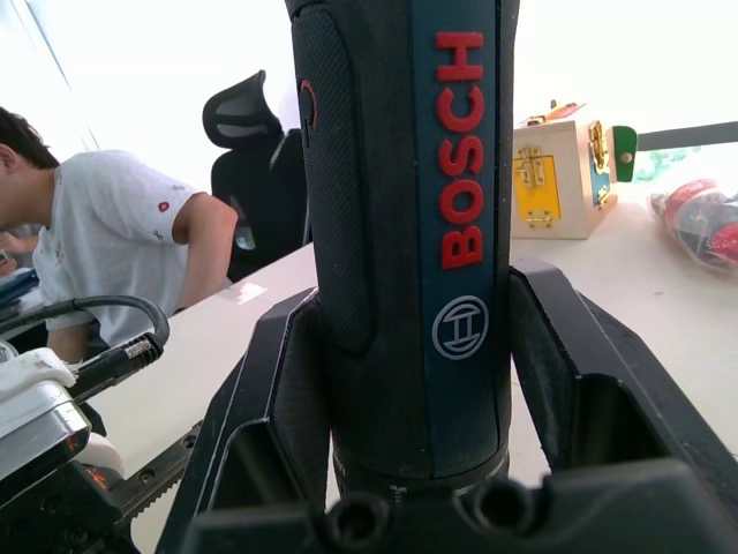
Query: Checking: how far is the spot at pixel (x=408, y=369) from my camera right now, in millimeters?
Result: That's 76 mm.
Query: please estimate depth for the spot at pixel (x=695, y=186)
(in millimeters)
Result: I'd say 413 mm.
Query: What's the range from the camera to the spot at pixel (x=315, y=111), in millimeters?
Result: Depth: 70 mm.
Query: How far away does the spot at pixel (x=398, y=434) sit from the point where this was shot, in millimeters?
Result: Maybe 81 mm.
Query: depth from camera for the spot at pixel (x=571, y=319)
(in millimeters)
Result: It's about 67 mm away.
